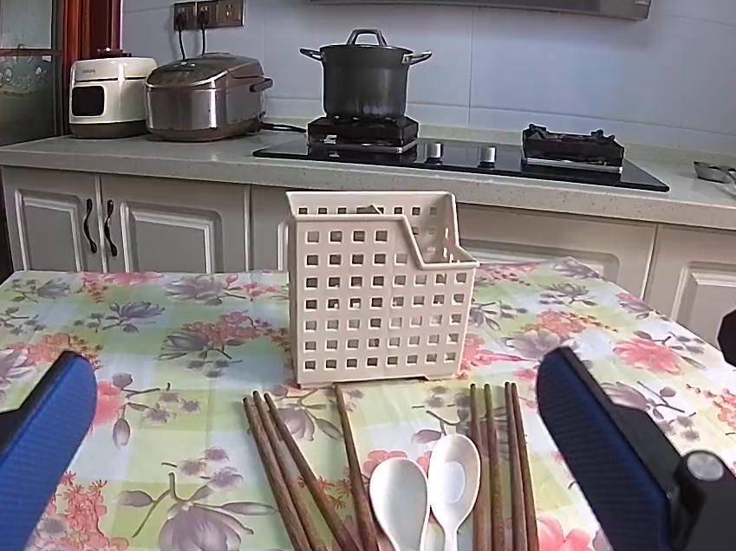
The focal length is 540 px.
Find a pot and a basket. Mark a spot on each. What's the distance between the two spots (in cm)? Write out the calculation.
Pot: at (364, 75), depth ~ 110.7 cm
Basket: at (384, 271), depth ~ 40.1 cm
Offset across the image ~ 32.9 cm
Depth offset = 110.7 - 40.1 = 70.6 cm
Distance = sqrt(offset across the image**2 + depth offset**2) = sqrt(32.9**2 + 70.6**2) = 77.9 cm
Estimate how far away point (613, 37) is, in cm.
121.2
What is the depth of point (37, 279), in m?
0.62
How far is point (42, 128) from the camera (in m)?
1.63
